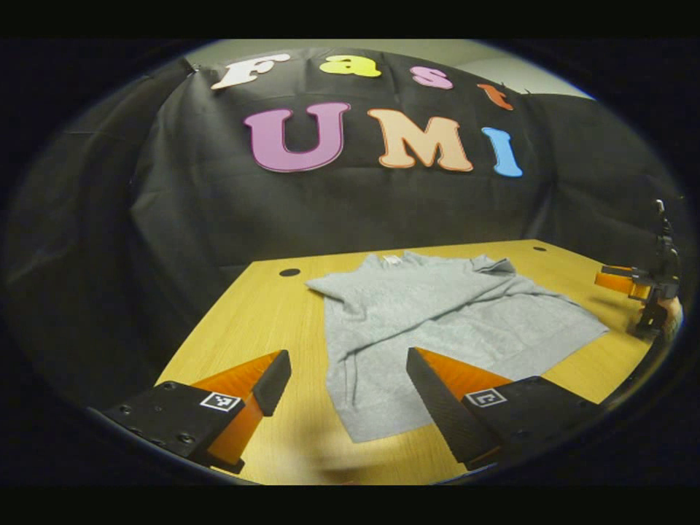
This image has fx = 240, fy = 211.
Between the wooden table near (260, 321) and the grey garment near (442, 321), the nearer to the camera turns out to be the grey garment.
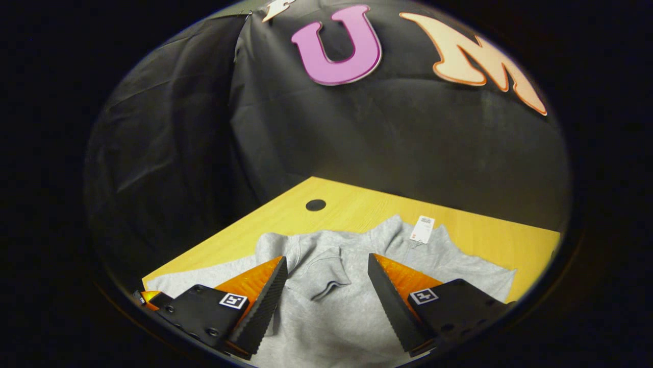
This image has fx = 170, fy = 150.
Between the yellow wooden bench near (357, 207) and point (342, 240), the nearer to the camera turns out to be point (342, 240).
